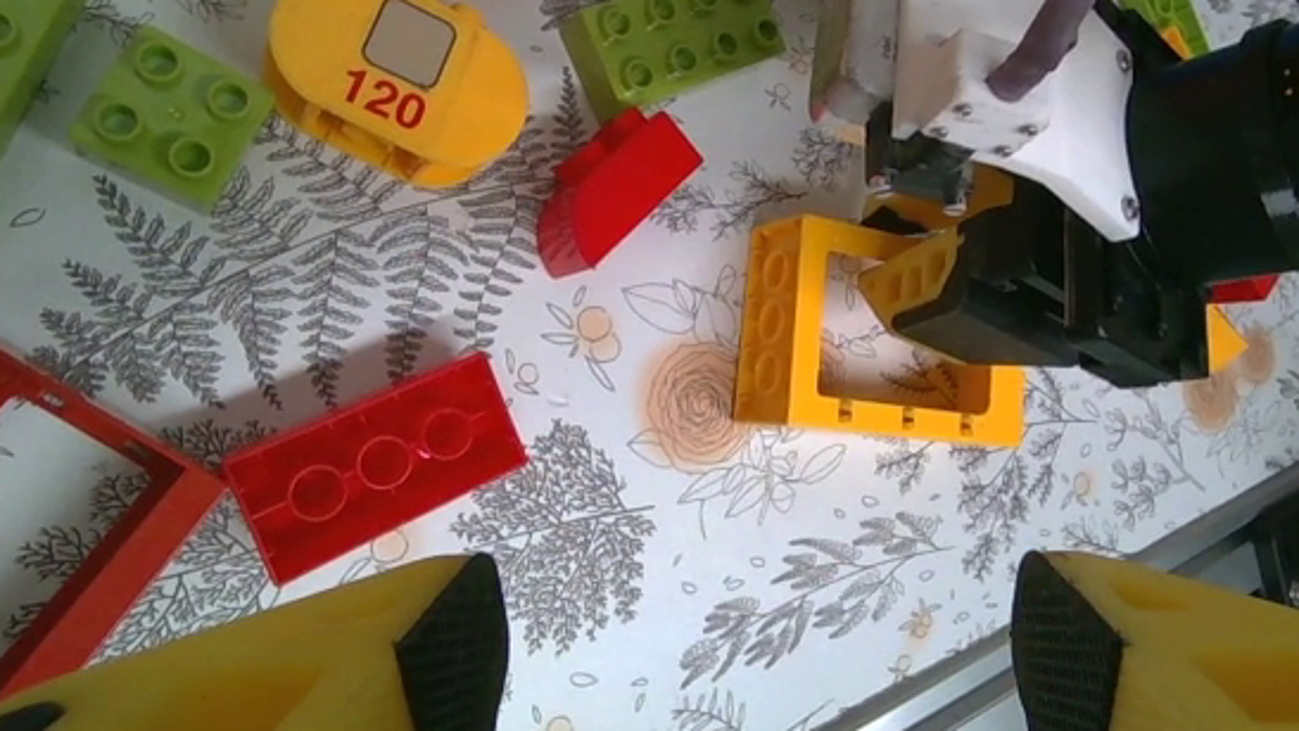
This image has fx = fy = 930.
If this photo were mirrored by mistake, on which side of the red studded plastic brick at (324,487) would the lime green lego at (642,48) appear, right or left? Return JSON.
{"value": "left"}
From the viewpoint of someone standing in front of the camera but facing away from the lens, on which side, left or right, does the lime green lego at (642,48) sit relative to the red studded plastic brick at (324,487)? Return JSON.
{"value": "right"}
